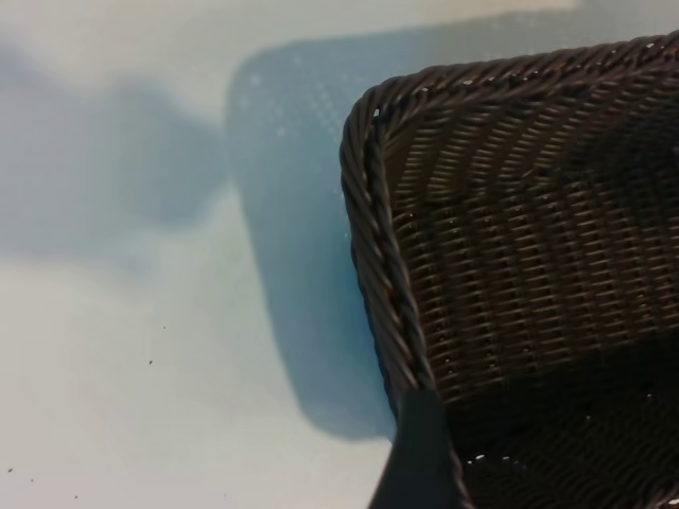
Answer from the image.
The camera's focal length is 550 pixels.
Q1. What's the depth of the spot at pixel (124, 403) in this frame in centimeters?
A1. 21.3cm

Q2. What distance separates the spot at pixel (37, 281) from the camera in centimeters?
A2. 21.1cm

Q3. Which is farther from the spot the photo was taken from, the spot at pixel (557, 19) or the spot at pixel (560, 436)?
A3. the spot at pixel (557, 19)

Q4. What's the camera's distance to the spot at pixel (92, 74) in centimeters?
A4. 22.7cm

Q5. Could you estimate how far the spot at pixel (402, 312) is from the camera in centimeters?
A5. 17.4cm

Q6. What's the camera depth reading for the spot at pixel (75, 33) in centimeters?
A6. 22.8cm

